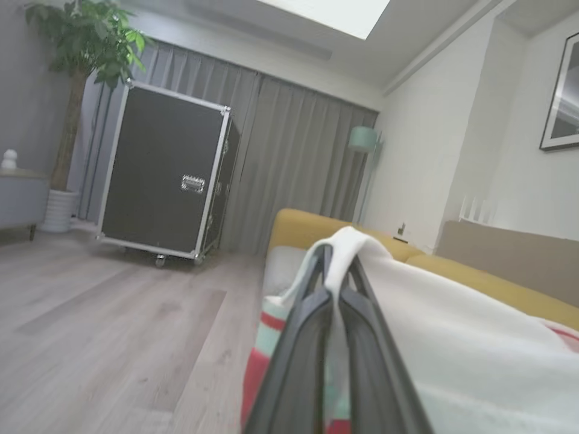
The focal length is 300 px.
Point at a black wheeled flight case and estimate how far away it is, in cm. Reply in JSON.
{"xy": [164, 175], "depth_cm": 212.9}
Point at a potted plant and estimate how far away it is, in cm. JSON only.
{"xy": [85, 42], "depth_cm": 216.4}
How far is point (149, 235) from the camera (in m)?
2.16
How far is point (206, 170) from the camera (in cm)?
219.3
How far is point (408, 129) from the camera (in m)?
2.64
